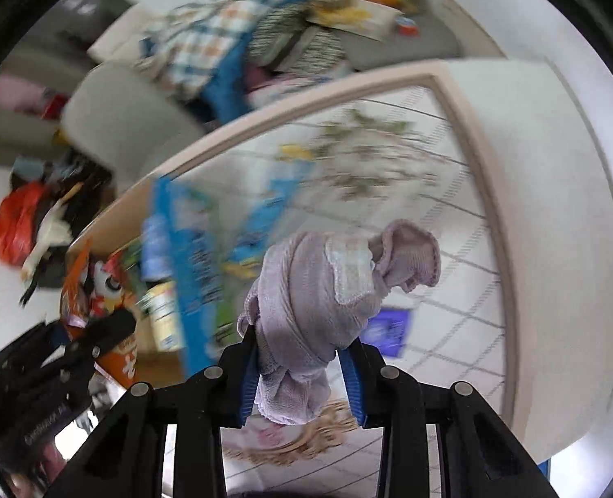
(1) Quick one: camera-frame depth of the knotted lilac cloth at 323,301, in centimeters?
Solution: That's 9.4 cm.
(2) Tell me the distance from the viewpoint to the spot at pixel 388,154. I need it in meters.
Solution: The depth is 0.268 m.
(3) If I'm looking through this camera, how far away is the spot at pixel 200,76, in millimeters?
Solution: Close to 597 mm.
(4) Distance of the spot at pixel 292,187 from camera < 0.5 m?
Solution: yes
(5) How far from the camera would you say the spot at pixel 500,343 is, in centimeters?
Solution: Looks like 21.4 cm.
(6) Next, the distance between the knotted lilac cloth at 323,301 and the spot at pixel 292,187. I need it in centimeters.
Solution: Looks like 22.8 cm.
